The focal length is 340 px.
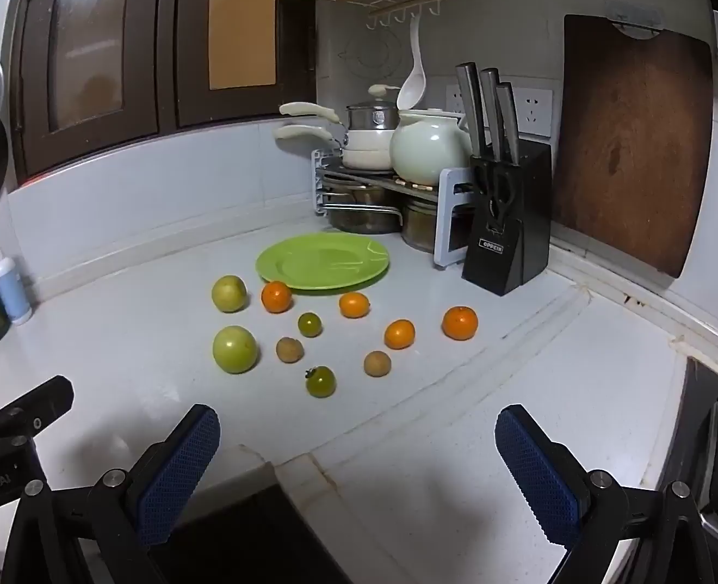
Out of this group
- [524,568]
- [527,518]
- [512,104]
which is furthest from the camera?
[512,104]

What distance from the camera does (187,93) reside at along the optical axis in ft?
1.915

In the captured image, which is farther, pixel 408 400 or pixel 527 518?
pixel 408 400

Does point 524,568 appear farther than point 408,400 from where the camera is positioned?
No

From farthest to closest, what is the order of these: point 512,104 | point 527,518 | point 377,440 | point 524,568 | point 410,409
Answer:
point 512,104, point 410,409, point 377,440, point 527,518, point 524,568

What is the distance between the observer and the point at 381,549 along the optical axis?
7.11 inches

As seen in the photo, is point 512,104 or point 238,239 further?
point 238,239

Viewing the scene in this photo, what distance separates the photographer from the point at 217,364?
33.6cm

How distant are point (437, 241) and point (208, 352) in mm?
371

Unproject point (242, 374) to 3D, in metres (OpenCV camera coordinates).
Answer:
(-0.125, 0.088, 0.337)

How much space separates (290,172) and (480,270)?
1.659 feet

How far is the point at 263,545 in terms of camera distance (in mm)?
198

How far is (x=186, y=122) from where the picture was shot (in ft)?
2.014

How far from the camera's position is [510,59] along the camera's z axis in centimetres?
47.9

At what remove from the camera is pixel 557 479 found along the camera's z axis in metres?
0.062

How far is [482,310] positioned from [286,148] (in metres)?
0.570

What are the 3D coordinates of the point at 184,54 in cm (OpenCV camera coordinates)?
(-38.5, -53.6, 53.3)

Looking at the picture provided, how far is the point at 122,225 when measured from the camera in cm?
56.7

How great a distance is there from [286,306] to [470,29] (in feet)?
2.161

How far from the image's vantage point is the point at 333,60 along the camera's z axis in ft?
2.220

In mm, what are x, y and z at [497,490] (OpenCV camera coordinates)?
(111, 156, 215)

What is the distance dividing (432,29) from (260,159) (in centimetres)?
50.4

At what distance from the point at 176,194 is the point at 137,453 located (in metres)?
0.556
